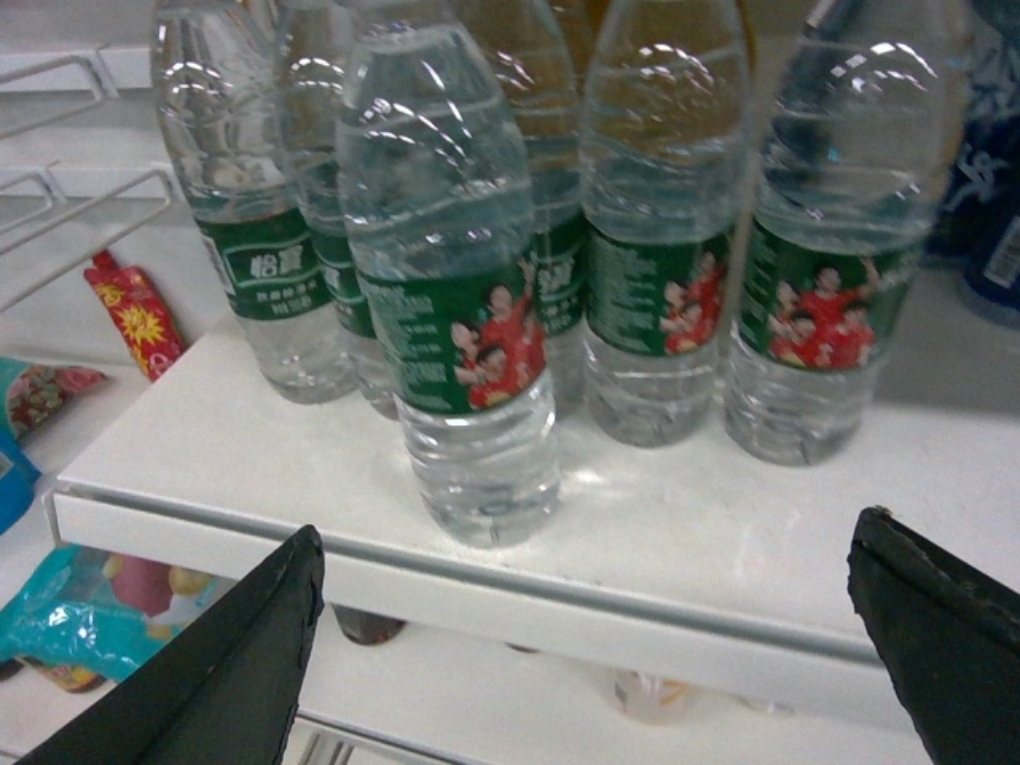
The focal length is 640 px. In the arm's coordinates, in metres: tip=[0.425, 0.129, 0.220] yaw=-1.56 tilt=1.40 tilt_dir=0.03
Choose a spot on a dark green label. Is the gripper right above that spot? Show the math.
Dark green label: at (464, 305)
Going straight down, the gripper lands: below the image
Offset right in the image ~ -0.030 m
Offset up in the image ~ 0.106 m
Image right, in the arm's axes = (cos(yaw), sin(yaw)) = (cos(-1.56), sin(-1.56)) = (0.011, -1.000)
Image up, in the arm's axes = (-sin(yaw), cos(yaw)) = (1.000, 0.011)
Move = offset right * image right + offset up * image up = -0.030 * (0.011, -1.000) + 0.106 * (1.000, 0.011) = (0.106, 0.031) m
Target = tip + move = (0.425, 0.129) + (0.106, 0.031) = (0.531, 0.160) m
Distance to move = sqrt(0.106**2 + 0.031**2) = 0.110 m
Lined up (within 0.02 m)? 0.110 >= 0.02, so no
